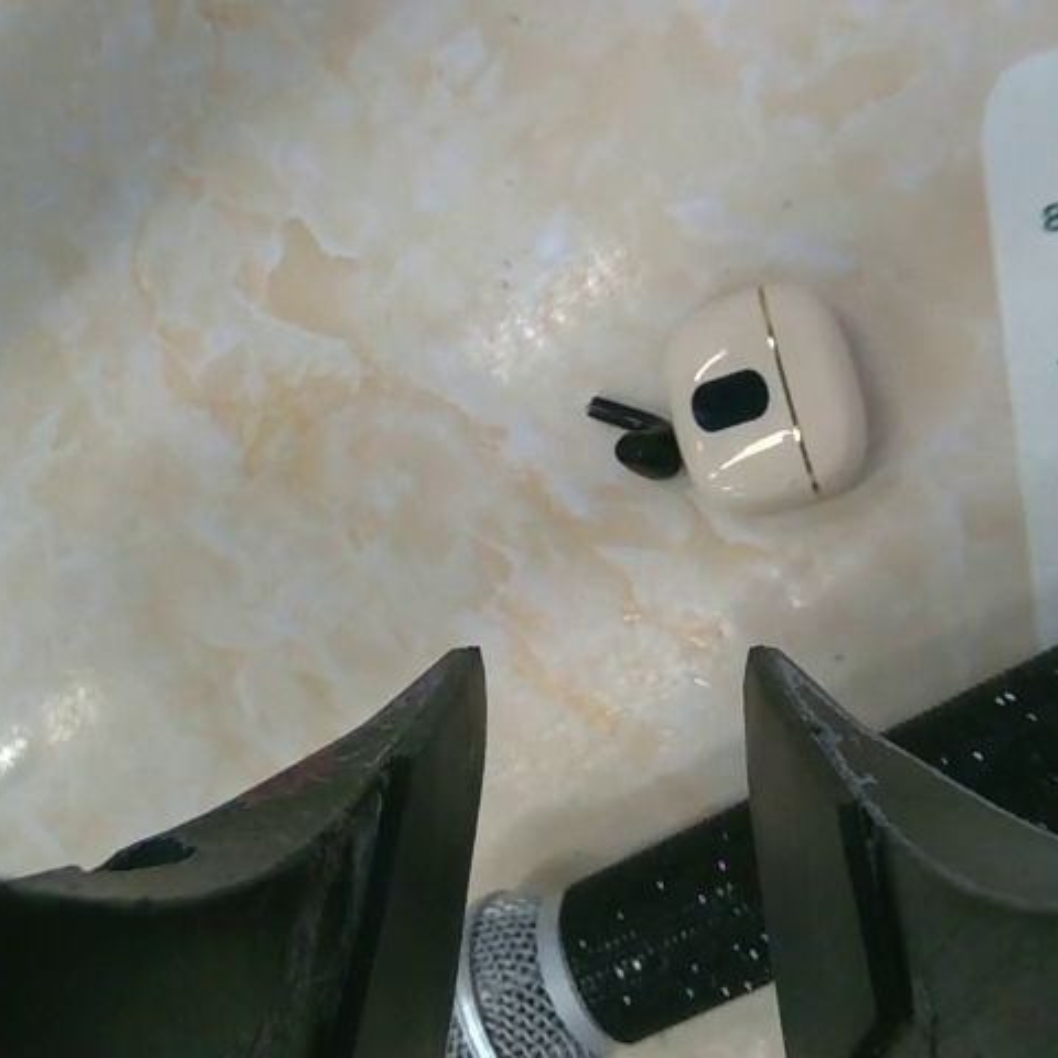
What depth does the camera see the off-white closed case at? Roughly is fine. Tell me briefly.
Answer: The camera is 0.22 m from the off-white closed case.
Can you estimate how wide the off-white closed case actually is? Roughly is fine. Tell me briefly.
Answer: 0.04 m, roughly.
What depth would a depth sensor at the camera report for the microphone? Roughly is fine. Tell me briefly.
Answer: Depth: 0.19 m.
